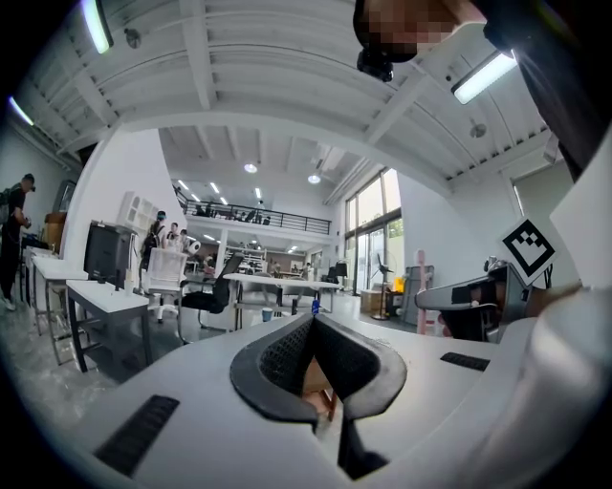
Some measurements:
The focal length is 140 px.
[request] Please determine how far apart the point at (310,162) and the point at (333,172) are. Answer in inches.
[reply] Estimated: 43.3 in.
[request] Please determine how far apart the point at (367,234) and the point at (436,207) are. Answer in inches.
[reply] Estimated: 109.5 in.
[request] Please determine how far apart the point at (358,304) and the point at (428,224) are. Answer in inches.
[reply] Estimated: 108.6 in.
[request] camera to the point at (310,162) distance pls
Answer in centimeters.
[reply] I'd say 587.5 cm.
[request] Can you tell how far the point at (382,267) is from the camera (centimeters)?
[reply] Close to 272.5 cm.
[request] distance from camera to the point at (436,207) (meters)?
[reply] It's roughly 2.209 m from the lens.
